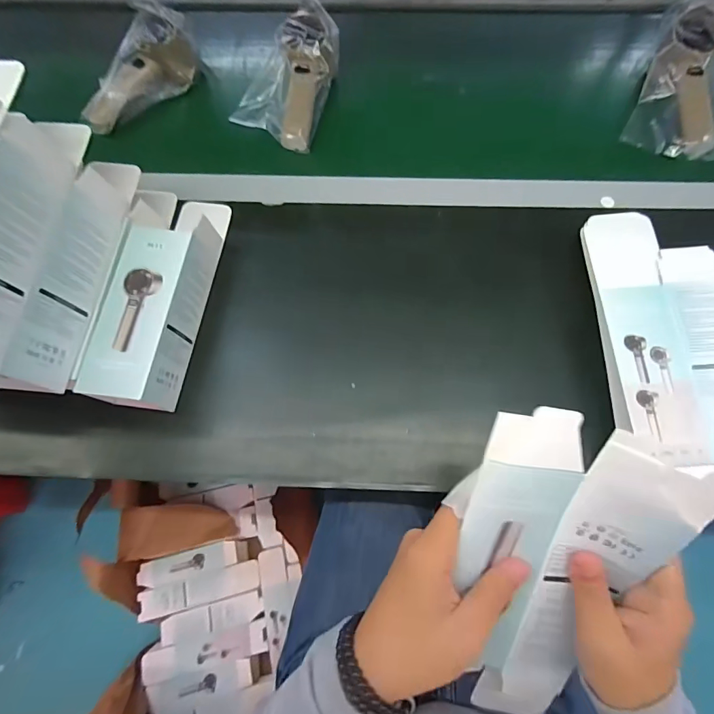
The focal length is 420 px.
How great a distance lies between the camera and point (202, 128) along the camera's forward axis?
22.38 inches

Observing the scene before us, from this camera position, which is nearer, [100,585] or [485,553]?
[485,553]

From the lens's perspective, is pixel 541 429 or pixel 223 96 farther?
pixel 223 96

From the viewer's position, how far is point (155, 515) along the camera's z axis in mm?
1009

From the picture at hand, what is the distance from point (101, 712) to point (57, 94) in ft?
3.79

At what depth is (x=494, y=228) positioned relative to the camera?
0.44 meters

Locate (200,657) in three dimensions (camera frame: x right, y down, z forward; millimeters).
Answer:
(-325, 640, 943)

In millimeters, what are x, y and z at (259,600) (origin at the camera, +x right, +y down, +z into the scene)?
(-209, 543, 970)

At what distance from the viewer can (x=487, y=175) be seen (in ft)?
1.83

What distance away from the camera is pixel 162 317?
1.240 ft

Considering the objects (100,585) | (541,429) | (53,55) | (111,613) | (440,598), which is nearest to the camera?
(541,429)

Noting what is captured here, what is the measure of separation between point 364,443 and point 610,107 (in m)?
0.51

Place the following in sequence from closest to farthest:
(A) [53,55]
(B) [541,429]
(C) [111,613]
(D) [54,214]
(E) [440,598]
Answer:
1. (B) [541,429]
2. (E) [440,598]
3. (D) [54,214]
4. (A) [53,55]
5. (C) [111,613]

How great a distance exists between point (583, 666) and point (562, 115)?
22.26 inches

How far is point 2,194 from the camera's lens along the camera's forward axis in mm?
301

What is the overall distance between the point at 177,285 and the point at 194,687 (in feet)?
3.09

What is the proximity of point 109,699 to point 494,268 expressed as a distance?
1.14 m

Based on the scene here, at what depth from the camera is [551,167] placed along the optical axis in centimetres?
51.3

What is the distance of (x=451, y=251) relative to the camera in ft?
1.50

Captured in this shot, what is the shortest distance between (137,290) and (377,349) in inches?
9.46

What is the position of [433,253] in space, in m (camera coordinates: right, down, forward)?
(0.090, -0.117, 0.461)

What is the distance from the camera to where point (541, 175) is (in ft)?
1.71

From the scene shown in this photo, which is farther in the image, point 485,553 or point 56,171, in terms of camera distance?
point 56,171
